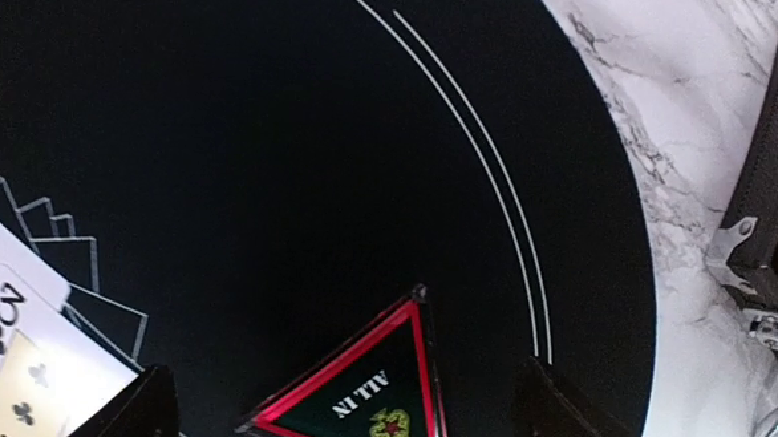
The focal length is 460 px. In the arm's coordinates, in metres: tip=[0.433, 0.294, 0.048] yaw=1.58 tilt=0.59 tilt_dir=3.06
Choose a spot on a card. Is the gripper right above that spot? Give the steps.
Card: at (56, 377)
Spot straight below the gripper: (339, 357)
Offset right in the picture ≈ -0.094 m
Offset up in the picture ≈ -0.015 m
Picture right, in the arm's axes = (cos(yaw), sin(yaw)) = (cos(1.58), sin(1.58)) = (-0.009, 1.000)
Picture up, in the arm's axes = (-sin(yaw), cos(yaw)) = (-1.000, -0.009)
Move = offset right · picture right + offset up · picture up = -0.094 · (-0.009, 1.000) + (-0.015) · (-1.000, -0.009) = (0.016, -0.094) m
Target = tip + move = (0.433, 0.294) + (0.016, -0.094) = (0.449, 0.200) m
Length of the move = √(0.016² + (-0.094)²) = 0.095 m
Lined up (within 0.02 m)? 0.095 ≥ 0.02, so no
